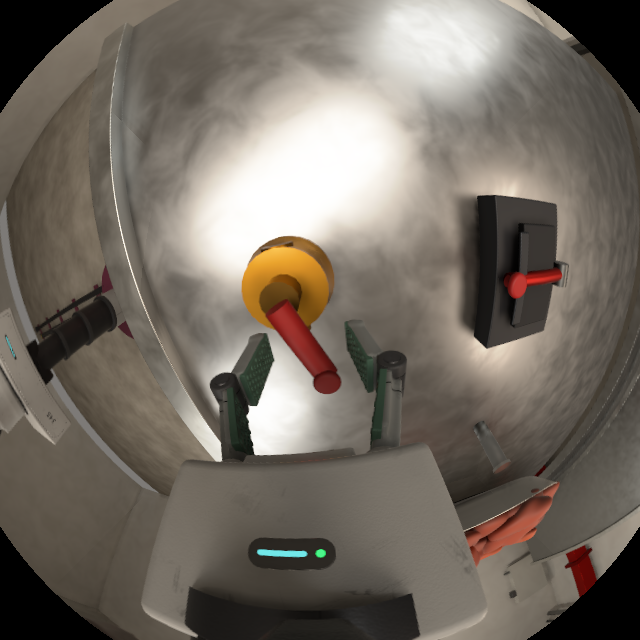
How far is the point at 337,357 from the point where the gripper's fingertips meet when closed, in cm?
9.1

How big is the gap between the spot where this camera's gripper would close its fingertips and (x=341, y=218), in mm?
113

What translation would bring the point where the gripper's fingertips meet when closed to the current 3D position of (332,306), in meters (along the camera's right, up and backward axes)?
(0.020, 0.032, -0.060)

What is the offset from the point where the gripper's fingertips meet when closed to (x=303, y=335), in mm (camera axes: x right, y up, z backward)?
(-2, 10, 13)

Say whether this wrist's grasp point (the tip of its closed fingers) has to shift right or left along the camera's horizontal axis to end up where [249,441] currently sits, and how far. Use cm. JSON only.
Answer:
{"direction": "left", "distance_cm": 2.5}

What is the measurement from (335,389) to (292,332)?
0.052 meters

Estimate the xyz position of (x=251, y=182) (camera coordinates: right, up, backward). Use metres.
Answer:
(-0.059, 0.119, -0.168)

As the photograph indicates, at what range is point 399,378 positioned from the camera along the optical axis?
4.25 inches

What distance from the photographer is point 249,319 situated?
0.223 metres

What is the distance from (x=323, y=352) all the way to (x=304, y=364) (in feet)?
0.050

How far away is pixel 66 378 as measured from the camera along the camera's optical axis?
150.4cm

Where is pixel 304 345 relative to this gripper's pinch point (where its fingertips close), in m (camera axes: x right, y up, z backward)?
(-0.002, 0.004, 0.012)

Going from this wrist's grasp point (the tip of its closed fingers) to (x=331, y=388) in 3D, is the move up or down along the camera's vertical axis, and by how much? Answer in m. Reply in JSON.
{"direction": "down", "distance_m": 0.028}

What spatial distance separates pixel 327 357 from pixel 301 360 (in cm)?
1.8

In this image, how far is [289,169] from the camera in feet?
0.539

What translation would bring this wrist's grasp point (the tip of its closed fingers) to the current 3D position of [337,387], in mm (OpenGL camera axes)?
(20, -27, 2)

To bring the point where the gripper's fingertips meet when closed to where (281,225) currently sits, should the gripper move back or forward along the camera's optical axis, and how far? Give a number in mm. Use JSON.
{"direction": "forward", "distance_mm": 29}

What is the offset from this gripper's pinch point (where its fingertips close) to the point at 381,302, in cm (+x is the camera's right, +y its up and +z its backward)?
(6.8, 3.7, -5.8)

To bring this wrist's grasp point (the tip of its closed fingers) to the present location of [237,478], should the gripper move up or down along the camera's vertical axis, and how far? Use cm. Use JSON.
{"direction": "down", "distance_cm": 2.3}

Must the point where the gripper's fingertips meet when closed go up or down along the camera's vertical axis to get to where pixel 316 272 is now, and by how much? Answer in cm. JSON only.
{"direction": "up", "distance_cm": 5.4}
